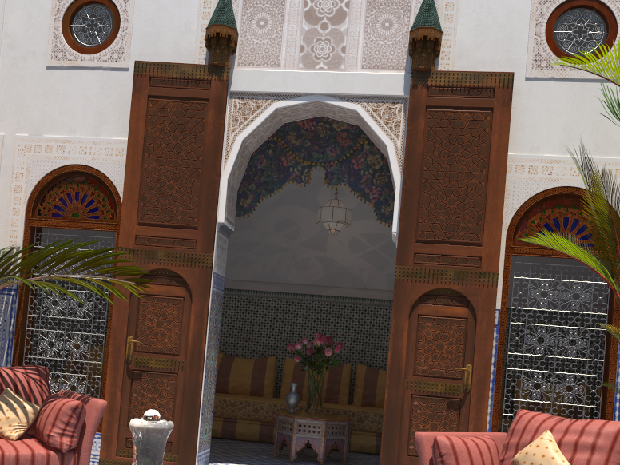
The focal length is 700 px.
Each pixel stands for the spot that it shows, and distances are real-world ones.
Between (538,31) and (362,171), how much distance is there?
1.26 m

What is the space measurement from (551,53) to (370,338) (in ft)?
9.81

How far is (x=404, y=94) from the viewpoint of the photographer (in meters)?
4.26

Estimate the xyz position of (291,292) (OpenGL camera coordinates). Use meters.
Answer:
(-0.17, -0.56, -6.48)

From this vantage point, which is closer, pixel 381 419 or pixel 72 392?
pixel 72 392

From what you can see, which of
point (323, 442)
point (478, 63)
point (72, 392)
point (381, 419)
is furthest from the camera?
point (381, 419)

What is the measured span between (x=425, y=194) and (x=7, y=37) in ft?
9.36

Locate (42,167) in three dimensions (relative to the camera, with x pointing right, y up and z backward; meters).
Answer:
(-1.68, 0.40, -4.49)

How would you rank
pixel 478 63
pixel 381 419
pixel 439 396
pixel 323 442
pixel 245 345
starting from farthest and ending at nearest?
pixel 245 345 > pixel 381 419 > pixel 323 442 > pixel 478 63 > pixel 439 396

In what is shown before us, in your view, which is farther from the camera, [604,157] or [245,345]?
[245,345]

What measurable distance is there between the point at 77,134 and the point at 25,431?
2021 mm

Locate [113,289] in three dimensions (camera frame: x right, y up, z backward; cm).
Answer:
(-96, -28, -338)

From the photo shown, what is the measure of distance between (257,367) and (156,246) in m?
2.29

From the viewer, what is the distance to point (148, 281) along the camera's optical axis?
350cm

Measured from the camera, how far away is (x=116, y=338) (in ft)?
13.5

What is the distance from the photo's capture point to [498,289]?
399 cm

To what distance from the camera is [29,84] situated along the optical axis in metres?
4.61

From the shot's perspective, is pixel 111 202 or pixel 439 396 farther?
pixel 111 202

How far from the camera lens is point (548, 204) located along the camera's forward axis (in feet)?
13.4

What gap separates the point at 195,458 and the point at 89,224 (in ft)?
5.23

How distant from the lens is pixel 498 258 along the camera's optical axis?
3961mm

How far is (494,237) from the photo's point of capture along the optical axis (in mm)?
3984

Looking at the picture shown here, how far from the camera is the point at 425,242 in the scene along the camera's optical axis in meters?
4.04
